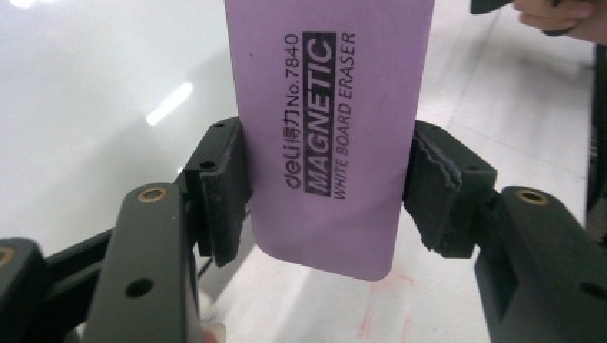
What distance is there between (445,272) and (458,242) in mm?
127

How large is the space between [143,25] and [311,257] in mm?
335

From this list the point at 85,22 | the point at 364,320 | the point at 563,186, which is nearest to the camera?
the point at 364,320

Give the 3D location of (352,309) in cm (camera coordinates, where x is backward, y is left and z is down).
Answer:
(-17.8, -2.8, 7.9)

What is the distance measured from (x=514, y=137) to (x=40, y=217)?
0.358 meters

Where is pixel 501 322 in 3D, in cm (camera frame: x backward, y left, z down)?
(-6.8, -4.4, 3.3)

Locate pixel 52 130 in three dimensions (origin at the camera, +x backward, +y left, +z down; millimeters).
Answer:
(-239, 195, -32)

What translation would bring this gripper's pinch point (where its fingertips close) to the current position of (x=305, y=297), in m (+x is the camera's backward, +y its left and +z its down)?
(-0.073, 0.004, 0.078)

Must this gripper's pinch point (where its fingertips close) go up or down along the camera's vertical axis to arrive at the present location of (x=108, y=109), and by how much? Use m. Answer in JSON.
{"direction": "up", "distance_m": 0.047}

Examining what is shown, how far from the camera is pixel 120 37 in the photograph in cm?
31.4

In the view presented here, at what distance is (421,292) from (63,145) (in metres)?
0.272

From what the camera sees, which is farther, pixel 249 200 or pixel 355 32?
pixel 249 200

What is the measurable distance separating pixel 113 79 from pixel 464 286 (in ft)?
1.057

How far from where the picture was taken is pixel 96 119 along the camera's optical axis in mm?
249

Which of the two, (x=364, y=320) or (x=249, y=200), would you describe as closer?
(x=249, y=200)

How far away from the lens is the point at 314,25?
83mm

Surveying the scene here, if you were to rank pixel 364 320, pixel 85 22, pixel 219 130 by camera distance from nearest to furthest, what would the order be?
pixel 219 130
pixel 364 320
pixel 85 22

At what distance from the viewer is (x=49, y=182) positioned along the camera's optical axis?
213 millimetres

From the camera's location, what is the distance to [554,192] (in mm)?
232

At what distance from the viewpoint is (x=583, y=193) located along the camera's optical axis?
23.2 centimetres

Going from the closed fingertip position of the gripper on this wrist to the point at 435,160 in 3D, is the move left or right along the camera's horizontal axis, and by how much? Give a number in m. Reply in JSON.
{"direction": "right", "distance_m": 0.033}

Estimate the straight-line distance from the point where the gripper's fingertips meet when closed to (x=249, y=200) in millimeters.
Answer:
30

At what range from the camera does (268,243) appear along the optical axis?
0.398 feet

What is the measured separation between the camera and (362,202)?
10.2 cm

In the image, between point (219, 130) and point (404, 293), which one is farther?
point (404, 293)

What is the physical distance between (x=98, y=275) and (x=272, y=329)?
124 mm

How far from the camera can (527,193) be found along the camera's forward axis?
7.5cm
